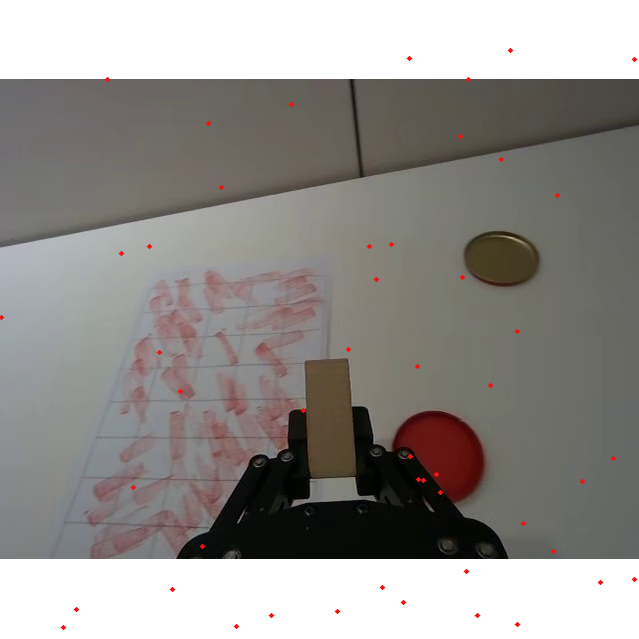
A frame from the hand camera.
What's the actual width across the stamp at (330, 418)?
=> 1.8 cm or so.
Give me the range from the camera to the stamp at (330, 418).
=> Roughly 15.6 cm.
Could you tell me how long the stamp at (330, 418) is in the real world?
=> Probably 4.7 cm.
